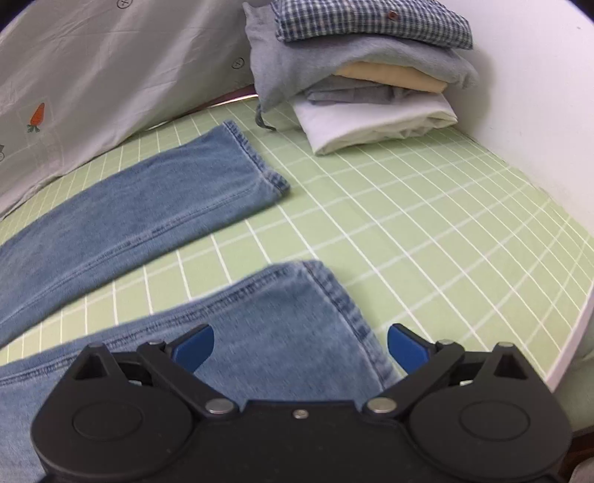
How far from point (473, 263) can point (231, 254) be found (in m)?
0.233

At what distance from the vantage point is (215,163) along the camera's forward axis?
1.094 feet

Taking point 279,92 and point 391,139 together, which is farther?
point 391,139

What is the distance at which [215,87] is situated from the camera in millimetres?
467

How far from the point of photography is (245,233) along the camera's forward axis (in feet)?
0.863

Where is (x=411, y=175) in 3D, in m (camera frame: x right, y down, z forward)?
(0.138, -0.105, 0.324)

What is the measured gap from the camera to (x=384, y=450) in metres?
0.042

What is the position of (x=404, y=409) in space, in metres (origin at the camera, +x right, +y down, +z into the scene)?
(0.023, 0.035, 0.053)

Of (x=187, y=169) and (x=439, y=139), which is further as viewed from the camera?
(x=439, y=139)

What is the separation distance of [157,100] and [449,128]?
0.557 meters

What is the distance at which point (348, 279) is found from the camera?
22.8 centimetres

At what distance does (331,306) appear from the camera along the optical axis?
200 mm

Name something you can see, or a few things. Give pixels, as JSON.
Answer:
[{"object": "checked shirt", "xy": [371, 22]}]

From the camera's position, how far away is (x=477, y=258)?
0.238 m

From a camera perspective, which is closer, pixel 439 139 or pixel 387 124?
pixel 387 124

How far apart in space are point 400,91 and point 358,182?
0.178 metres

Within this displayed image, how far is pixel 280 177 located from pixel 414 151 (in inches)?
8.56

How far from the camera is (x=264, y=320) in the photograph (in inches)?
7.92
